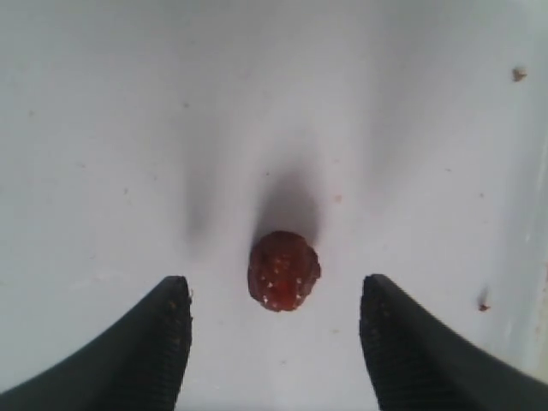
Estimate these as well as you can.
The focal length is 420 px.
Operator: depth from camera for the spot seen at [282, 270]
Don't use digits.
Robot: Twelve centimetres.
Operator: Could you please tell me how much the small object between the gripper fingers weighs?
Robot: I'm afraid I can't tell its weight from a photo.
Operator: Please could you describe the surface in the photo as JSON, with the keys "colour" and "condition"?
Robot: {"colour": "pale grey or white", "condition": "scattered with small specks"}
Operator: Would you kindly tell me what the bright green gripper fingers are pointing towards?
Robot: The fingers are black, not green.
Operator: If you stretched a string from the spot seen at [282, 270] straight to the point at [455, 175], how long would it be? Don't use digits.
Robot: Seven centimetres.
Operator: Depth comparison between the point at [301, 263] and the point at [144, 304]: which is farther?
Robot: The point at [301, 263].
